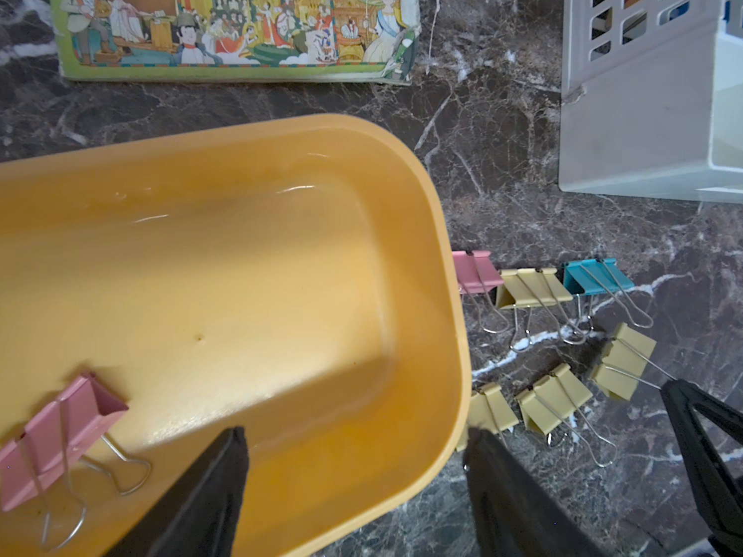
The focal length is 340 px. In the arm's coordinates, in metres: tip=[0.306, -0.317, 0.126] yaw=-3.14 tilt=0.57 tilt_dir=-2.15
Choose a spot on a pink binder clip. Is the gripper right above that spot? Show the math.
Pink binder clip: pixel (75, 420)
Where the gripper would land: (294, 350)
Gap right in the image ≈ -0.100 m
Gap up in the image ≈ -0.018 m
Image right, in the arm's axes = (cos(yaw), sin(yaw)) = (cos(-3.14), sin(-3.14)) = (-1.000, -0.002)
Image up, in the arm's axes = (-sin(yaw), cos(yaw)) = (0.002, -1.000)
Move = gap right × image right + gap up × image up = -0.100 × (-1.000, -0.002) + (-0.018) × (0.002, -1.000) = (0.100, 0.018) m
Goal = tip + move = (0.306, -0.317) + (0.100, 0.018) = (0.406, -0.299) m
Distance to move = √(0.100² + 0.018²) = 0.102 m
Lined up (within 0.02 m)? 0.102 ≥ 0.02, so no
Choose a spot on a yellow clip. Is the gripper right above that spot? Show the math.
Yellow clip: pixel (621, 358)
Where the gripper would land: (294, 350)
Gap right in the image ≈ 0.265 m
Gap up in the image ≈ -0.028 m
Image right, in the arm's axes = (cos(yaw), sin(yaw)) = (cos(-3.14), sin(-3.14)) = (-1.000, -0.002)
Image up, in the arm's axes = (-sin(yaw), cos(yaw)) = (0.002, -1.000)
Move = gap right × image right + gap up × image up = 0.265 × (-1.000, -0.002) + (-0.028) × (0.002, -1.000) = (-0.265, 0.027) m
Goal = tip + move = (0.306, -0.317) + (-0.265, 0.027) = (0.041, -0.290) m
Distance to move = √((-0.265)² + 0.027²) = 0.266 m
Lined up (within 0.02 m)? 0.266 ≥ 0.02, so no
